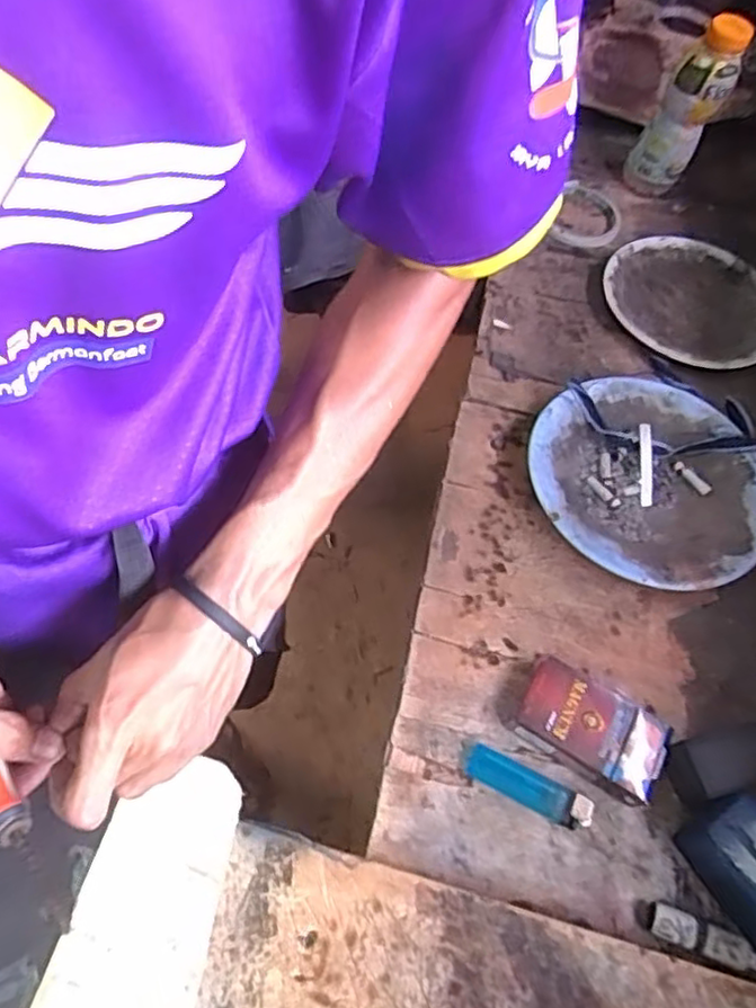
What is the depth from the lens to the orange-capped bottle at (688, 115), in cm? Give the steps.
Edge pixels: (743, 15), (636, 192)
Physical size parallel to the image plane ≈ 21.1 cm
Size in pixels = sqrt((743 - 636)^2 + (192 - 15)^2) = 207 px
Focal length ≈ 710 px
Depth = focal length * physical size / size in pixels = 710 * 21.1 / 207 = 72.4 cm
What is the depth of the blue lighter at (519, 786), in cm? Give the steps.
Edge pixels: (462, 754), (591, 821)
Physical size parallel to the image plane ≈ 9.7 cm
Size in pixels = sqrt((591 - 462)^2 + (821 - 754)^2) = 145 px
Depth = focal length * physical size / size in pixels = 710 * 9.7 / 145 = 47.5 cm
